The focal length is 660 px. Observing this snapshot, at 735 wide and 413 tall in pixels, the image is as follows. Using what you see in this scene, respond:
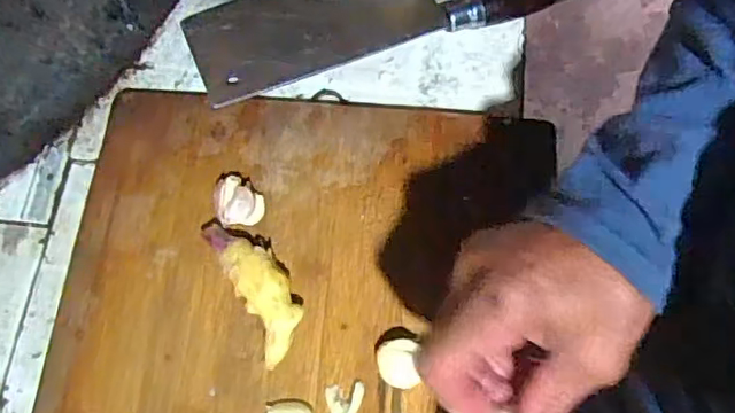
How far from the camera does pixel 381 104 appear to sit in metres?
0.498

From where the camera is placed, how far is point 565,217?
0.972 feet

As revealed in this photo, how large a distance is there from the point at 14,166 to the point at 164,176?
0.381 feet

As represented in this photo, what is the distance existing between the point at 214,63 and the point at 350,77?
10.3 centimetres

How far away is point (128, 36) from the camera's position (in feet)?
1.652

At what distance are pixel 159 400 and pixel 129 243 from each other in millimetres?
106

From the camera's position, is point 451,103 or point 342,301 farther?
point 451,103

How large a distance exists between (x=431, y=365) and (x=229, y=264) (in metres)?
0.175

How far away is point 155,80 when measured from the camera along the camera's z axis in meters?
0.504

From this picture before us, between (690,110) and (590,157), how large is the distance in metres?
0.048

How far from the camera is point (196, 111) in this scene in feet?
1.579

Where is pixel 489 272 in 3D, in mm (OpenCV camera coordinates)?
(52, 28, 285)

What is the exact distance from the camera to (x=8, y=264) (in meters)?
0.454

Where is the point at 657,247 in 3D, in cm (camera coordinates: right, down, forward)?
(12.4, 1.7, 28.5)

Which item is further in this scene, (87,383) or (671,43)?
(87,383)

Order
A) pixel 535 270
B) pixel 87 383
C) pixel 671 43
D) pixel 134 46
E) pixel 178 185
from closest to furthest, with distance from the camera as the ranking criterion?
pixel 535 270
pixel 671 43
pixel 87 383
pixel 178 185
pixel 134 46

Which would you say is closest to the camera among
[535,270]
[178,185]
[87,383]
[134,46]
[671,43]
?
[535,270]

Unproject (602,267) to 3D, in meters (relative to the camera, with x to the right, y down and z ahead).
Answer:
(0.100, 0.026, 0.282)

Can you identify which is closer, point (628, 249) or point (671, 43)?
point (628, 249)

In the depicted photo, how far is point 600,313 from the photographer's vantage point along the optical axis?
282mm

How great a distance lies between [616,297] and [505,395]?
76 mm

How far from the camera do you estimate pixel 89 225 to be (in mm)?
450

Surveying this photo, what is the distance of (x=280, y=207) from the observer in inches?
17.69
